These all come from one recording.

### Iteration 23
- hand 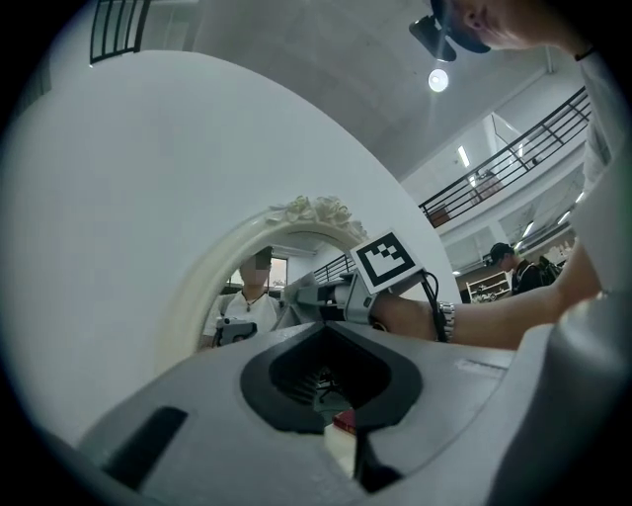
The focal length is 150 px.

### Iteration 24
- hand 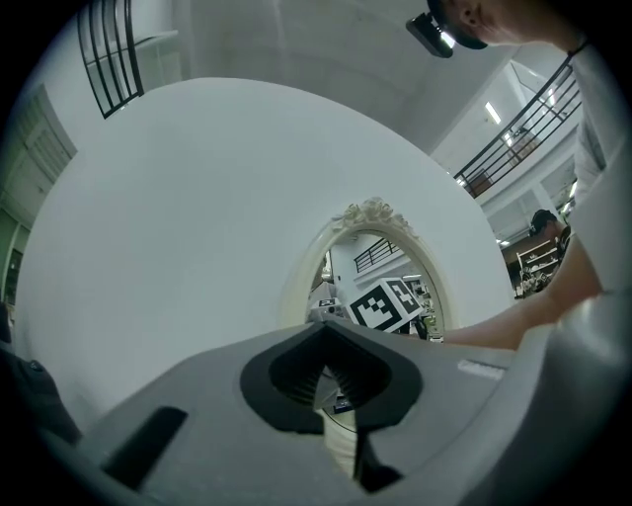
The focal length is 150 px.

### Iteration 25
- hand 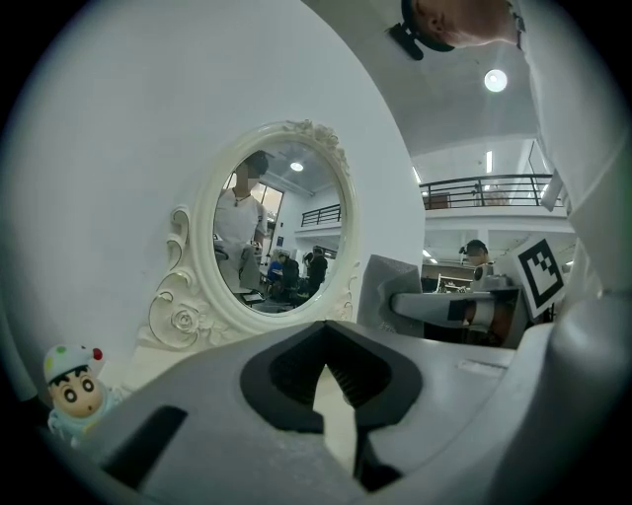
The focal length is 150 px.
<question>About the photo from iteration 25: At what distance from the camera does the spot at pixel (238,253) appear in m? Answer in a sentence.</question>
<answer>Its depth is about 0.35m.</answer>
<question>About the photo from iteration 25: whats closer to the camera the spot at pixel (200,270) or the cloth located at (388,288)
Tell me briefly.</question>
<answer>The cloth located at (388,288), by the look of it.</answer>
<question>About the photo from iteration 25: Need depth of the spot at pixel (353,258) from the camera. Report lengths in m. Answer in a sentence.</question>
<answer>I'd estimate 0.58m.</answer>
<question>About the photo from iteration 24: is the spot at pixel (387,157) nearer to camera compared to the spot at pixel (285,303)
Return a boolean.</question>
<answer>False</answer>
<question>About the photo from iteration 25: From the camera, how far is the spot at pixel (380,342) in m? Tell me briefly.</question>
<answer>Approximately 0.07m.</answer>
